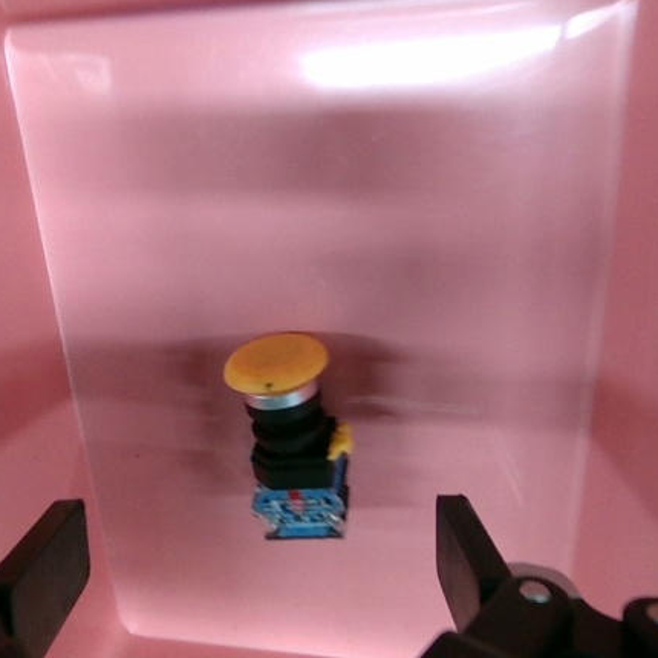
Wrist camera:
Question: how far left right up down to get on the pink bin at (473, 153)
Answer: right by 7.0 centimetres and up by 10.2 centimetres

Question: How far is the pink bin beyond where the jaws currently end, along the gripper axis?
Answer: around 4.9 centimetres

